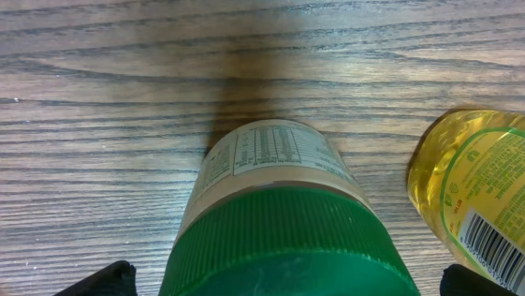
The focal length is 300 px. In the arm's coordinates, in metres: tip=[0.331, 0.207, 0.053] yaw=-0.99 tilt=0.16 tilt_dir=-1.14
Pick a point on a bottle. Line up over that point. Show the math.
Bottle: at (503, 168)
Where the gripper would land: (278, 187)
Offset right in the image ≈ 0.074 m
Offset up in the image ≈ 0.028 m
Image right, in the arm's axes = (cos(yaw), sin(yaw)) = (cos(-0.99), sin(-0.99)) = (0.549, -0.836)
Image up, in the arm's axes = (-sin(yaw), cos(yaw)) = (0.836, 0.549)
Move = offset right * image right + offset up * image up = 0.074 * (0.549, -0.836) + 0.028 * (0.836, 0.549) = (0.064, -0.046) m
New position = tip + move = (0.331, 0.207) + (0.064, -0.046) = (0.395, 0.161) m
Length of the move = sqrt(0.064^2 + (-0.046)^2) = 0.079 m
Lined up to begin with (within 0.02 m)? 0.079 >= 0.02, so no
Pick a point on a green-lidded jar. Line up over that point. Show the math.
Green-lidded jar: at (285, 268)
Where the gripper would land: (278, 187)
Offset right in the image ≈ -0.005 m (measured parallel to the ground, though from here the point appears right of the landing spot)
Offset up in the image ≈ 0.026 m (measured parallel to the ground, though from here the point appears below the landing spot)
Image right, in the arm's axes = (cos(yaw), sin(yaw)) = (cos(-0.99), sin(-0.99)) = (0.549, -0.836)
Image up, in the arm's axes = (-sin(yaw), cos(yaw)) = (0.836, 0.549)
Move = offset right * image right + offset up * image up = -0.005 * (0.549, -0.836) + 0.026 * (0.836, 0.549) = (0.019, 0.018) m
New position = tip + move = (0.331, 0.207) + (0.019, 0.018) = (0.350, 0.225) m
Length of the move = sqrt(0.019^2 + 0.018^2) = 0.026 m
Lined up to begin with (within 0.02 m)? 0.026 >= 0.02, so no
